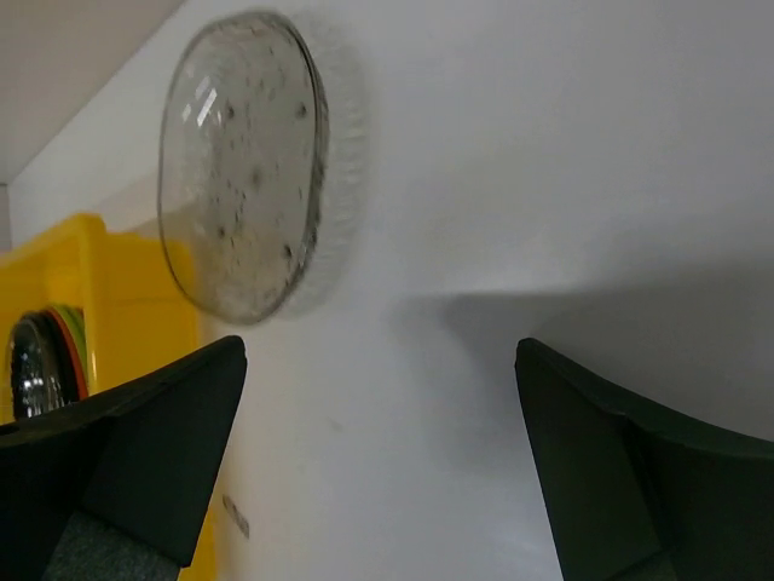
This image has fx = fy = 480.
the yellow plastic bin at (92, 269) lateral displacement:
15.1cm to the left.
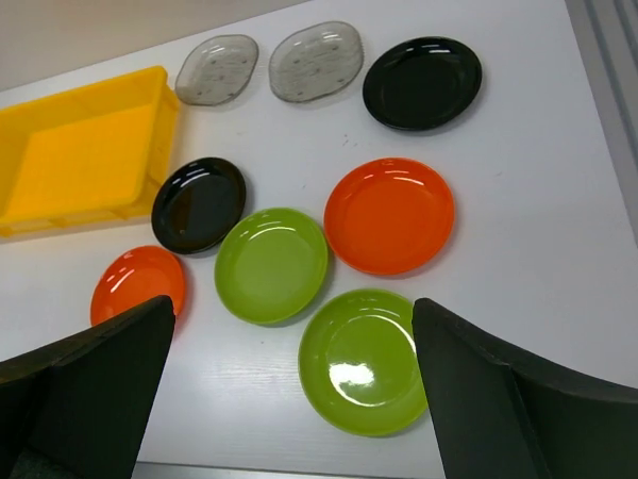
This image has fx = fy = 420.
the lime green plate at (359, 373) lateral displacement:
6.1cm to the right.
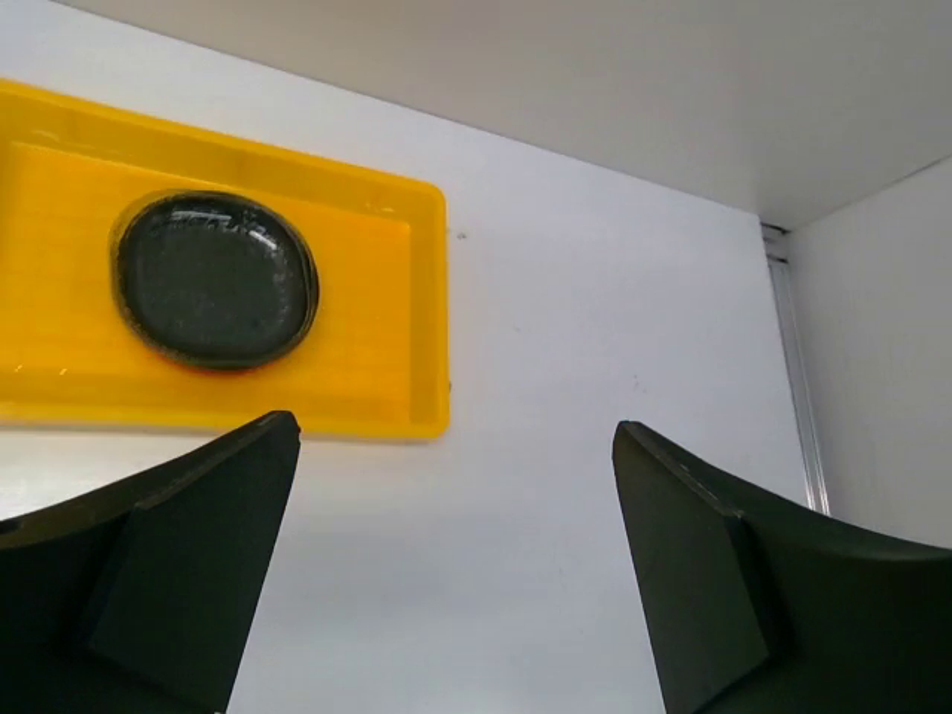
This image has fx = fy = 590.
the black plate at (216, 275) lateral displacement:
20.0cm to the left.
